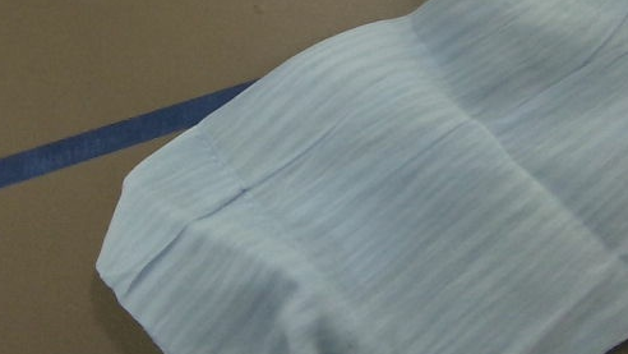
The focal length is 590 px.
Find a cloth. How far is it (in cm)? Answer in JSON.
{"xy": [432, 215], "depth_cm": 17.7}
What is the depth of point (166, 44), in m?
0.207
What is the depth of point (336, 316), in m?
0.162
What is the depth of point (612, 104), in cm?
20.0
